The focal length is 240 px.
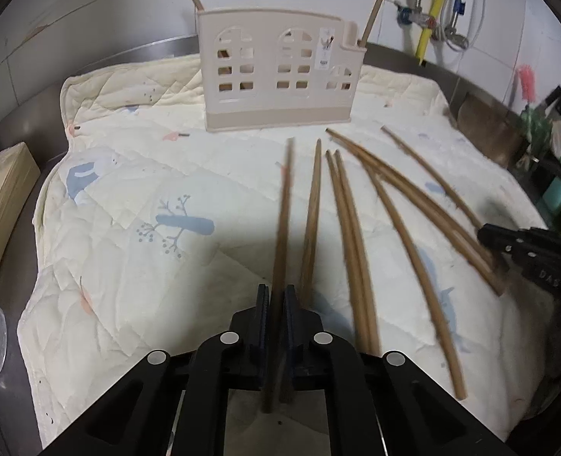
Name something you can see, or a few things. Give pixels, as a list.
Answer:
- steel bench [25, 134]

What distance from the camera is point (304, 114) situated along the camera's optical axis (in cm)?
25.8

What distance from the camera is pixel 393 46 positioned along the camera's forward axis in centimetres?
33.2

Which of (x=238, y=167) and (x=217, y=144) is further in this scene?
(x=217, y=144)

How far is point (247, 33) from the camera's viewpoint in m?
0.166

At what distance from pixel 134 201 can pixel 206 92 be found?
136 mm

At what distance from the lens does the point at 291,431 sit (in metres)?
0.083

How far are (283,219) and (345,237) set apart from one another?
46mm

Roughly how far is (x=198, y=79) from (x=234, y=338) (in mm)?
313

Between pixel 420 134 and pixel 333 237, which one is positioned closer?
pixel 333 237

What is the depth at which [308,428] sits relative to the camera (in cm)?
8.5

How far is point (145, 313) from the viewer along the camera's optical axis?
11.6 cm

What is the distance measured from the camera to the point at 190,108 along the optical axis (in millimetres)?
270

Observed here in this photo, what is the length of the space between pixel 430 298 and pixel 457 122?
444 millimetres

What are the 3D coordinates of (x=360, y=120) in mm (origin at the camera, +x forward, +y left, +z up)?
(298, -115, 154)

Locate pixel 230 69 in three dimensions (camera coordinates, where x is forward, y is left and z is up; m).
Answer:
(0.195, 0.049, 0.160)

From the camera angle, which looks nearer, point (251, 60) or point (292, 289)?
point (292, 289)

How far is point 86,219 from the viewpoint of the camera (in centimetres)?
15.2
